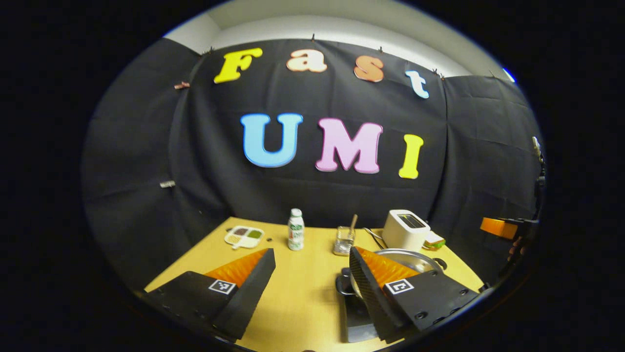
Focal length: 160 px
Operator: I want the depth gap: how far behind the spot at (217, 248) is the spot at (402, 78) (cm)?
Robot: About 17.7 centimetres.
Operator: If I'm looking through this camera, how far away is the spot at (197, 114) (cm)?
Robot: About 67.3 centimetres.
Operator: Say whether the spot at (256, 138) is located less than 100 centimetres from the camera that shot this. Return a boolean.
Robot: True
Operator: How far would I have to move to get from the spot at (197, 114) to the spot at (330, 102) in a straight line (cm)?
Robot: About 79.1 centimetres.
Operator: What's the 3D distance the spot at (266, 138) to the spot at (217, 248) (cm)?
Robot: About 65.2 centimetres.
